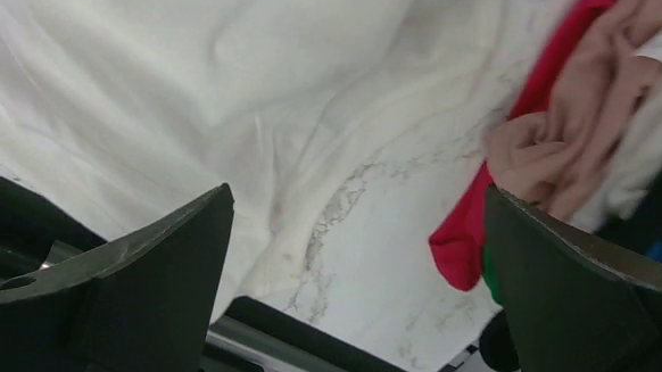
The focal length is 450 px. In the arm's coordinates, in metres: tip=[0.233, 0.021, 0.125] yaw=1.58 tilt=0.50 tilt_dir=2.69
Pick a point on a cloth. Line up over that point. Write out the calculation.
Cloth: pixel (549, 157)
Spot straight below the gripper: (310, 95)
Error right in the picture ≈ 0.121 m
Error up in the picture ≈ -0.028 m
Picture right, in the arm's axes = (cos(yaw), sin(yaw)) = (cos(1.58), sin(1.58)) = (-0.009, 1.000)
Picture up, in the arm's axes = (-sin(yaw), cos(yaw)) = (-1.000, -0.009)
Move = error right × picture right + error up × picture up = 0.121 × (-0.009, 1.000) + (-0.028) × (-1.000, -0.009) = (0.027, 0.121) m
Goal = tip + move = (0.233, 0.021) + (0.027, 0.121) = (0.260, 0.142) m
Length of the move = √(0.027² + 0.121²) = 0.124 m
Lined up to begin with (within 0.02 m)? 0.124 ≥ 0.02, so no
